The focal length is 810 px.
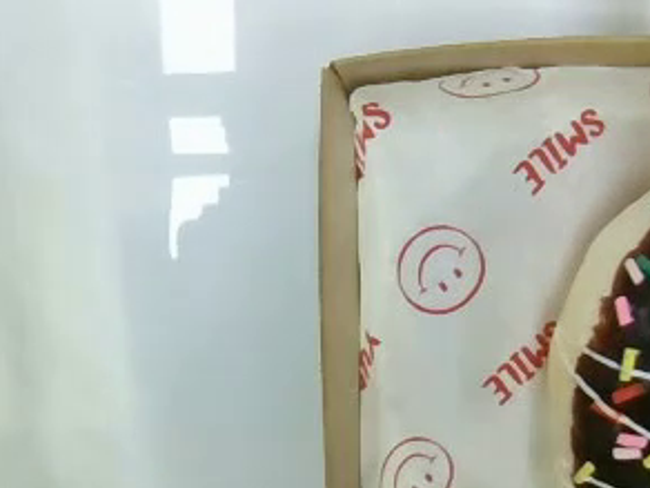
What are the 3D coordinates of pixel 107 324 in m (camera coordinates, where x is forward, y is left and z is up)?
(0.153, 0.042, -0.016)

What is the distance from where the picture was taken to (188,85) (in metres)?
0.148

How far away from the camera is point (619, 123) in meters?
0.157

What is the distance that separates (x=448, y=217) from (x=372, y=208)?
0.59 inches

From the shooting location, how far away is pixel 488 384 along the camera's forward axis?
0.163 metres

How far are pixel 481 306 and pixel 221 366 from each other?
53mm

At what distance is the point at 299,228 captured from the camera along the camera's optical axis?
154mm

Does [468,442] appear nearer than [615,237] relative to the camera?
No

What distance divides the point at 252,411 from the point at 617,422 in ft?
0.233

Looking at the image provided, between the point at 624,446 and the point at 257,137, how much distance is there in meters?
0.087

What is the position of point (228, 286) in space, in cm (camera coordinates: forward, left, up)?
(15.5, 1.9, -0.8)

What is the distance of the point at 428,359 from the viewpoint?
6.33 inches

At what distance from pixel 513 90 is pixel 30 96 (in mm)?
92

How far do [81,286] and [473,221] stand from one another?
0.254ft

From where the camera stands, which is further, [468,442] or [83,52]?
[468,442]

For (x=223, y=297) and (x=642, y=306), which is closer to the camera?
(x=642, y=306)

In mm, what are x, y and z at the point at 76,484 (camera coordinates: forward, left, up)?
(158, 51, -50)

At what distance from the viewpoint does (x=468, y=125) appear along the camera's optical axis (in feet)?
0.504

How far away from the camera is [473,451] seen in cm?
16.5

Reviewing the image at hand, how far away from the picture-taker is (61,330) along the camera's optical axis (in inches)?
6.01

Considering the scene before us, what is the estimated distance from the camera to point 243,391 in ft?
0.519
